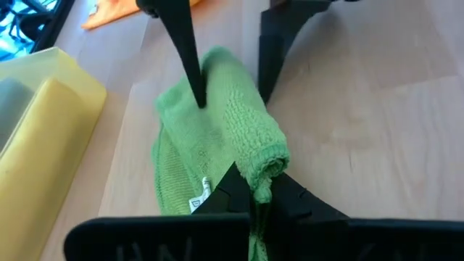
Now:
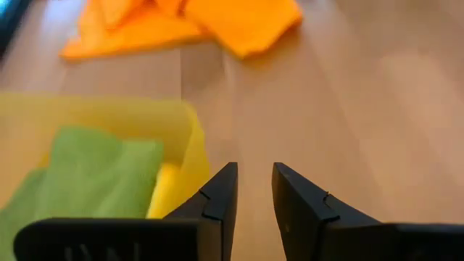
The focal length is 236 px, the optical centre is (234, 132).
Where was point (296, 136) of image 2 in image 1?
hidden
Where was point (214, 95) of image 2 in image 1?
[159, 44]
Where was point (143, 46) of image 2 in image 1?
[129, 11]
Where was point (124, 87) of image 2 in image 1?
[111, 45]
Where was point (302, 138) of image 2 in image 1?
hidden
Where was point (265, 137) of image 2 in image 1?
[179, 72]
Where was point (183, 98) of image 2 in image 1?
[142, 49]
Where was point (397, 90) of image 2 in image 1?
hidden
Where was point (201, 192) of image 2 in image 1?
on the gripper
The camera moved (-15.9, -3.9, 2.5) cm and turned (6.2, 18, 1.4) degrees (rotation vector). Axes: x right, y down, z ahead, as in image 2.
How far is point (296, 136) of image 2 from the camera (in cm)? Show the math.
Same point in image 1: hidden, so can't triangulate
Estimated depth: about 19.1 cm
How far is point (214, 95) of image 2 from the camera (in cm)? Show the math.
Same point in image 1: (159, 44)
Lens distortion: small
With the camera's turn undone = (159, 44) rotated by (-6.2, -18, -1.4) degrees = (67, 63)
Shift in x = 67 - 214 = -147 px
Pixels from centre = 67 - 234 = -167 px
Depth = (focal length * move right - pixels from centre * move ahead) / shift = (236 * (-15.9) - (-167) * 2.5) / (-147) = (-3752.4 - (-417.5)) / (-147) = -3334.9 / (-147) = 22.7 cm
